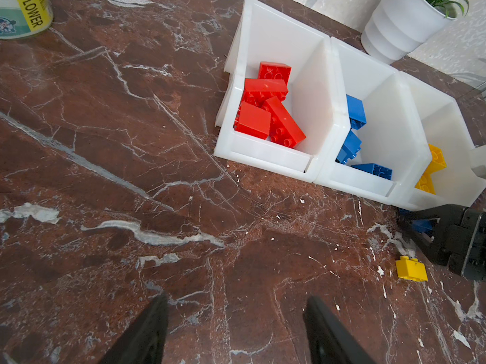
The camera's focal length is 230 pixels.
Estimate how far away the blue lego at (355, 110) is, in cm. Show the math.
Real span ≈ 4.2 cm
Opposite edges: (353, 97), (359, 128)
Apparent span = √((359 − 353)² + (128 − 97)²) = 32 px
Distance from the camera = focal length × real span / apparent span = 230 × 4.2 / 32 = 30.2 cm
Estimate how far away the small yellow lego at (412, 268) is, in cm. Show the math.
Real span ≈ 3.6 cm
Opposite edges: (396, 265), (425, 271)
Apparent span = √((425 − 396)² + (271 − 265)²) = 30 px
Distance from the camera = focal length × real span / apparent span = 230 × 3.6 / 30 = 27.6 cm
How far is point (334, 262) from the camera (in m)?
0.268
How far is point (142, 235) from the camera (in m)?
0.210
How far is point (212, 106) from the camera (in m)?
0.294
